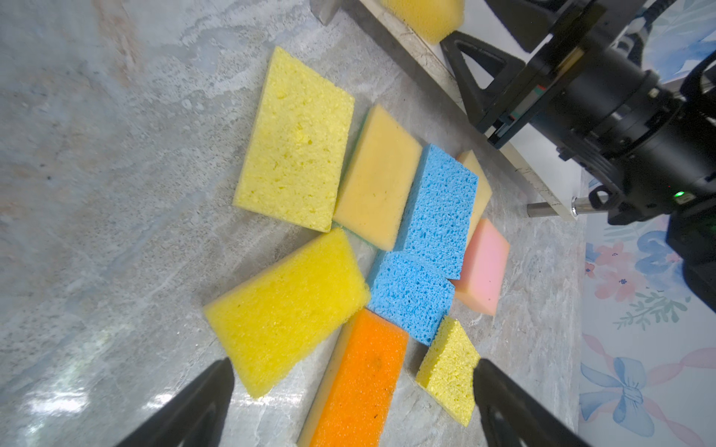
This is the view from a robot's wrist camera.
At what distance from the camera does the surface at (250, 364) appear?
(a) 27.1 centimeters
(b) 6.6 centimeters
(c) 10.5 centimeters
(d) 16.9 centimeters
d
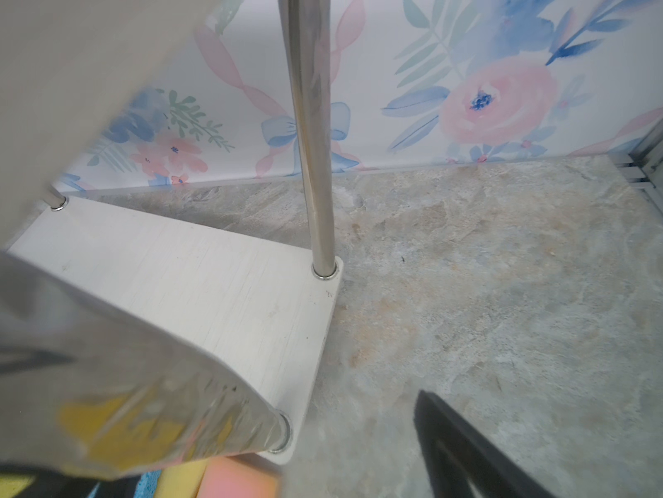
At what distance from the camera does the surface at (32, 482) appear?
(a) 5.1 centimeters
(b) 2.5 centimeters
a
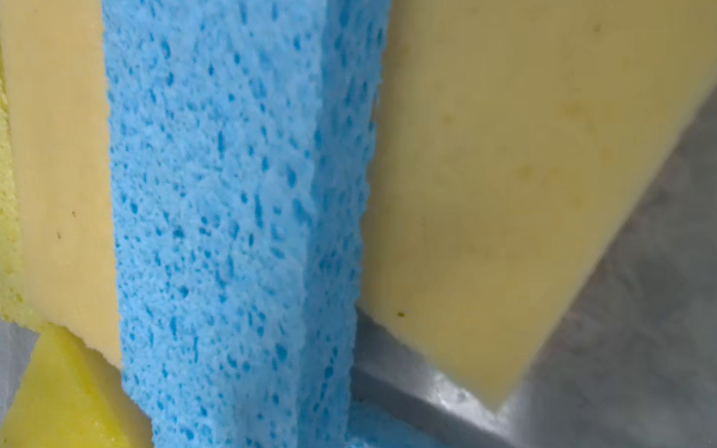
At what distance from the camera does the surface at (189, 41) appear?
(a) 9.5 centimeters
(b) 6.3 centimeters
a
